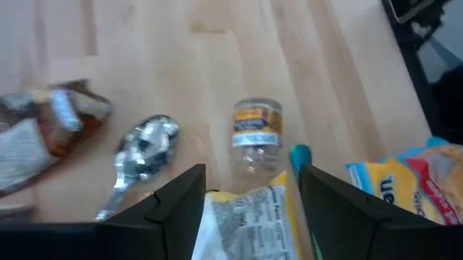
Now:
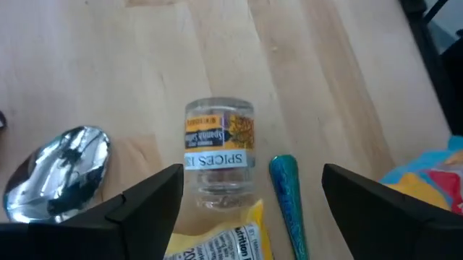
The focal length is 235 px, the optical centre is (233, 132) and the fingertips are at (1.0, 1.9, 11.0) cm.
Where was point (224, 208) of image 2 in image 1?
[261, 172]
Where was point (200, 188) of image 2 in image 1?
[244, 158]
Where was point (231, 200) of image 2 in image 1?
[266, 167]
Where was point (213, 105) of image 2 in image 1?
[255, 103]
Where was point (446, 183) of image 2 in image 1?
[418, 167]
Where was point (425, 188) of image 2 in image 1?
[402, 168]
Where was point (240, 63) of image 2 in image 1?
[271, 76]
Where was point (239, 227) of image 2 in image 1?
[271, 186]
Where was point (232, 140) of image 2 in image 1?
[269, 126]
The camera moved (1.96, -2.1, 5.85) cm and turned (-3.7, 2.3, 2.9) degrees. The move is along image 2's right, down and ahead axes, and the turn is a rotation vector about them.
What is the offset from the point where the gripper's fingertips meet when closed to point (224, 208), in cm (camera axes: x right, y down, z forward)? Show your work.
Same point in image 1: (261, 172)
Lens distortion: small
Without the rotation = (261, 172) rotated by (3.7, -2.3, -2.9) degrees = (253, 155)
Disparity in y = 155 - 208 = -53 px
Pixels from centre = 155 - 132 = 23 px
Depth = (focal length × move down - pixels from centre × move ahead) / disparity = (235 × (-2.1) - 23 × 5.85) / (-53) = (-493.5 - 134.55) / (-53) = -628.05 / (-53) = 11.8 cm
Right of the camera = (x - centre x) × depth / focal length = (224 - 233) × 11.8 / 235 = -0.5 cm
Down from the camera = (y - centre y) × depth / focal length = (208 - 132) × 11.8 / 235 = 3.8 cm
From the fingertips = (right, down, depth) - fingertips = (-0.5, 3.8, 11.8) - (1.0, 1.9, 11.0) = (-1.5, 1.9, 0.8) cm
Between the fingers? no
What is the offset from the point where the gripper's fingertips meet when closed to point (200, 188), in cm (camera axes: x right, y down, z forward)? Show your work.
Same point in image 1: (244, 158)
Lens distortion: small
Without the rotation = (244, 158) rotated by (3.7, -2.3, -2.9) degrees = (235, 142)
Disparity in y = 142 - 188 = -46 px
Pixels from centre = 142 - 132 = 10 px
Depth = (focal length × move down - pixels from centre × move ahead) / disparity = (235 × (-2.1) - 10 × 5.85) / (-46) = (-493.5 - 58.5) / (-46) = -552 / (-46) = 12.0 cm
Right of the camera = (x - centre x) × depth / focal length = (200 - 233) × 12.0 / 235 = -1.7 cm
Down from the camera = (y - centre y) × depth / focal length = (188 - 132) × 12.0 / 235 = 2.9 cm
From the fingertips = (right, down, depth) - fingertips = (-1.7, 2.9, 12.0) - (1.0, 1.9, 11.0) = (-2.7, 1.0, 1.0) cm
Between the fingers? maybe
